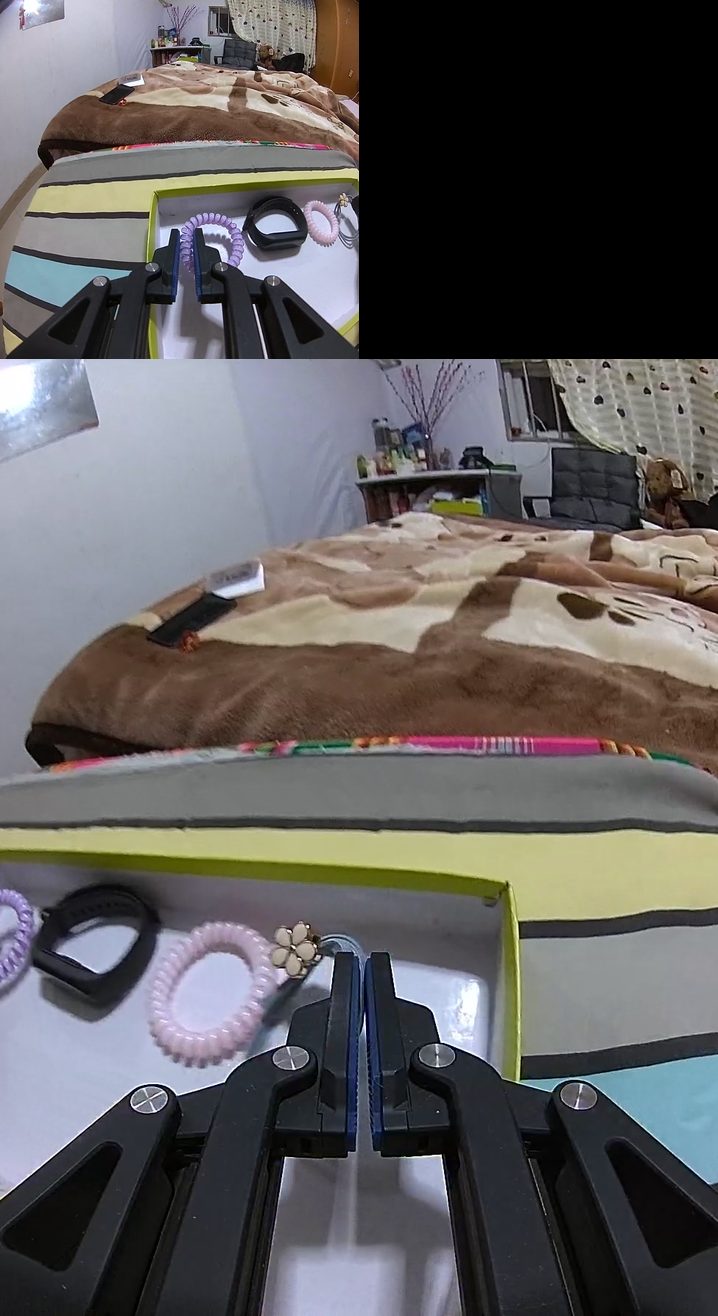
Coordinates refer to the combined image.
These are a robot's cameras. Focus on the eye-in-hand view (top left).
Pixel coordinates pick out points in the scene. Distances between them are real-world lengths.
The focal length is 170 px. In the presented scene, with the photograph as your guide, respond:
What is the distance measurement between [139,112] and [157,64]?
2093mm

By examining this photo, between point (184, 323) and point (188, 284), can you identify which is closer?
point (184, 323)

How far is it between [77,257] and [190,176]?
148 millimetres

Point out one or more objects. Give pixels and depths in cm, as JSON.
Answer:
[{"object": "tray", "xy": [270, 186], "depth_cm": 14.5}]

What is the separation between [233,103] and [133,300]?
2.046 feet

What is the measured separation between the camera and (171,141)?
40.1 centimetres

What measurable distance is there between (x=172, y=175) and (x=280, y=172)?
13.8 cm

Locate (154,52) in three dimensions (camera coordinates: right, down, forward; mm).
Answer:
(-364, -1781, 1879)

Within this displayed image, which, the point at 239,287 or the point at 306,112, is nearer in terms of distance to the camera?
the point at 239,287

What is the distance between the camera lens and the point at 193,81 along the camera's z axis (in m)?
0.737

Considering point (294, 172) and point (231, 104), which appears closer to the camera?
point (294, 172)

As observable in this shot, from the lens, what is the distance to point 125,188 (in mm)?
185

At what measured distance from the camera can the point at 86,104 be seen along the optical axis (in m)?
0.508

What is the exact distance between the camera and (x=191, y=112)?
442mm

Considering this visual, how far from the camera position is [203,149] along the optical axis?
0.227m

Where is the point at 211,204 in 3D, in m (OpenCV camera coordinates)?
(0.029, 0.023, 0.148)

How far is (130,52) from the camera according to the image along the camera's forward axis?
1525mm

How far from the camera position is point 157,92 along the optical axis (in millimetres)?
597
